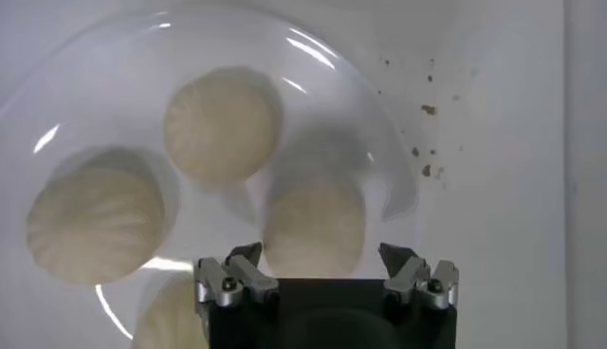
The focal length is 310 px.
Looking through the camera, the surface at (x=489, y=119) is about 291 millimetres away.
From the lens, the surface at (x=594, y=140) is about 305 millimetres away.
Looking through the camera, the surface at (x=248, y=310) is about 139 millimetres away.
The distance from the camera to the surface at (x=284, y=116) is 252 millimetres.
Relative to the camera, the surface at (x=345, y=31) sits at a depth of 271 millimetres.
